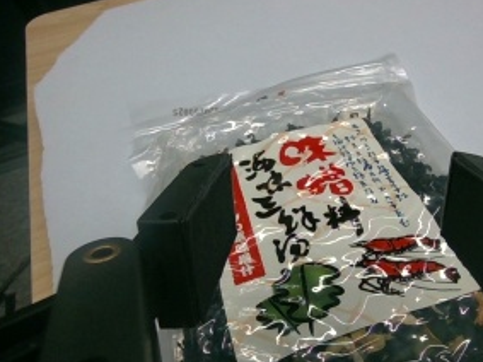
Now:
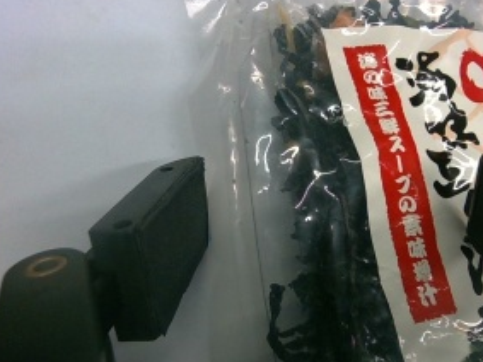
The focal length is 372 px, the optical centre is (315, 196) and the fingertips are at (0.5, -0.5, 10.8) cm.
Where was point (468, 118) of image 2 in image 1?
[283, 175]
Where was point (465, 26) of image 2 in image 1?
[286, 130]
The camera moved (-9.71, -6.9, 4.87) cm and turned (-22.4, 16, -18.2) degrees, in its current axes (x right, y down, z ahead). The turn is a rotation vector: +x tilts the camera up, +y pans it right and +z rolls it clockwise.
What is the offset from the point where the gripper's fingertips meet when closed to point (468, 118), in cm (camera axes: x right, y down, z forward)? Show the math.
Match in image 1: (283, 175)
Lens distortion: small
Corrected for the turn = (283, 175) rotated by (22.4, -16, 18.2) degrees = (199, -18)
Parallax in x = 199 − 468 = -269 px
Pixels from centre = 199 − 315 = -116 px
Depth = (focal length × move right − pixels from centre × move ahead) / parallax = (372 × (-9.71) − (-116) × 4.87) / (-269) = (-3612.12 − (-564.92)) / (-269) = -3047.2 / (-269) = 11.3 cm
Right of the camera = (x − centre x) × depth / focal length = (468 − 315) × 11.3 / 372 = 4.6 cm
Down from the camera = (y − centre y) × depth / focal length = (118 − 196) × 11.3 / 372 = -2.4 cm
From the fingertips = (right, down, depth) − fingertips = (4.6, -2.4, 11.3) − (0.5, -0.5, 10.8) = (4.1, -1.9, 0.5) cm
Between the fingers? maybe
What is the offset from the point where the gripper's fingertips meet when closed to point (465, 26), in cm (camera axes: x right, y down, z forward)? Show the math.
Match in image 1: (286, 130)
Lens distortion: small
Corrected for the turn = (286, 130) rotated by (22.4, -16, 18.2) degrees = (217, -76)
Parallax in x = 217 − 465 = -248 px
Pixels from centre = 217 − 315 = -98 px
Depth = (focal length × move right − pixels from centre × move ahead) / parallax = (372 × (-9.71) − (-98) × 4.87) / (-248) = (-3612.12 − (-477.26)) / (-248) = -3134.86 / (-248) = 12.6 cm
Right of the camera = (x − centre x) × depth / focal length = (465 − 315) × 12.6 / 372 = 5.1 cm
Down from the camera = (y − centre y) × depth / focal length = (26 − 196) × 12.6 / 372 = -5.8 cm
From the fingertips = (right, down, depth) − fingertips = (5.1, -5.8, 12.6) − (0.5, -0.5, 10.8) = (4.6, -5.3, 1.8) cm
Between the fingers? no
